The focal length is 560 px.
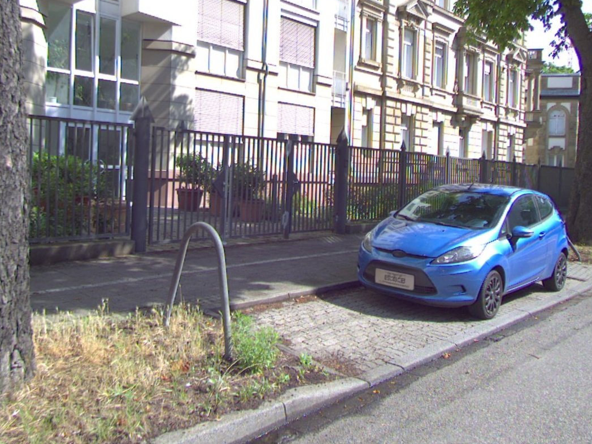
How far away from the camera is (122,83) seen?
17.6m

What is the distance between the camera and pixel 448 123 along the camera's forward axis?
29282 mm

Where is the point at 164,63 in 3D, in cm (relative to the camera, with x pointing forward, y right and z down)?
(1581, -385, -445)

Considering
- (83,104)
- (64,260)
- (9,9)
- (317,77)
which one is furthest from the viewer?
(317,77)

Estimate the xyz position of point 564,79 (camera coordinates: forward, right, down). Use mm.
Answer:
(45857, 20903, -10854)

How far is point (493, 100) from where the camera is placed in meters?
33.1

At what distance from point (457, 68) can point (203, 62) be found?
17.2 meters

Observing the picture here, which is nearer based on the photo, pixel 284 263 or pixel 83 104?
pixel 284 263

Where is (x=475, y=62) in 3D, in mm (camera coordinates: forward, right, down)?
(31111, 9648, -8364)

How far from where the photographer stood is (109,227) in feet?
28.5

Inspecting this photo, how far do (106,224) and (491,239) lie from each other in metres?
5.52

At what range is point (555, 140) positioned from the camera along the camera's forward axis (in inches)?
1829

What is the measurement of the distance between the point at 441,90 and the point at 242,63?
13654 millimetres

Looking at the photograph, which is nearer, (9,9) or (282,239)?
(9,9)

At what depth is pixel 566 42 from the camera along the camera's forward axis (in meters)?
11.8

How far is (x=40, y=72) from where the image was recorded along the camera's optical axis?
1323 centimetres

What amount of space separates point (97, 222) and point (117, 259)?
2.26 feet

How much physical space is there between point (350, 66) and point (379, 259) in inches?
672

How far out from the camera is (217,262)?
8.20m

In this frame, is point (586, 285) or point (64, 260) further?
point (586, 285)

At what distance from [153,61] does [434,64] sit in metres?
16.5

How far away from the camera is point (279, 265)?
8.31 metres

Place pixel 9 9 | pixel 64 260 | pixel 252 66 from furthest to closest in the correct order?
1. pixel 252 66
2. pixel 64 260
3. pixel 9 9
